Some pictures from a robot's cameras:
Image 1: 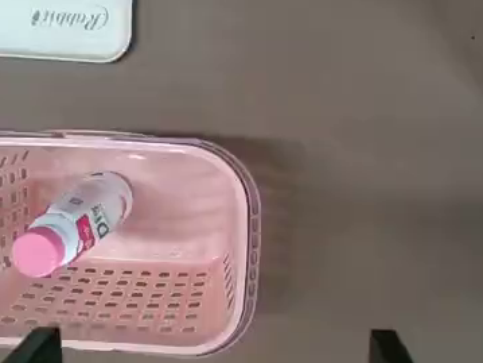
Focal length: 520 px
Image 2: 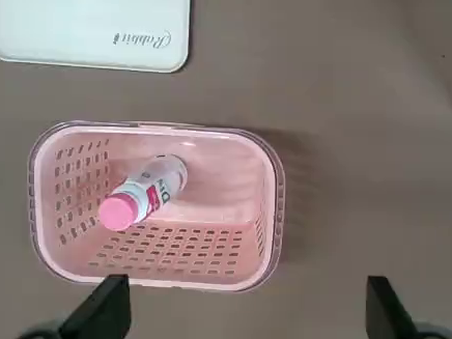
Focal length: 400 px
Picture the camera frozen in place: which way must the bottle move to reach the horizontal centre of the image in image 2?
Right.
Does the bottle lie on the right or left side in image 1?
Left.
